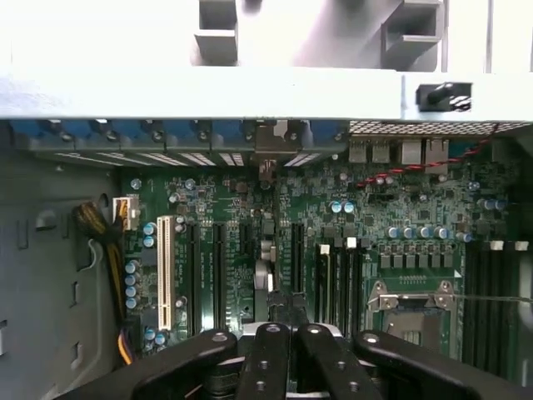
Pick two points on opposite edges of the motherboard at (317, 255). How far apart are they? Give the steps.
Actual size ≈ 27.5 cm
Endpoints: (125, 253), (466, 257)
Size in pixels = √((466 − 125)² + (257 − 253)²) = 341 px
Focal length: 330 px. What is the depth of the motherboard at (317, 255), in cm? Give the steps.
Depth = focal length × actual size / size in pixels = 330 × 27.5 / 341 = 26.6 cm
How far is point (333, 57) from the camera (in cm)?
27.0
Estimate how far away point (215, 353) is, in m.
0.093
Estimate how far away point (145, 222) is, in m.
0.253
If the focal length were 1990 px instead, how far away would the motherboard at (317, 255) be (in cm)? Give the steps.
Depth = focal length × actual size / size in pixels = 1990 × 27.5 / 341 = 160.5 cm
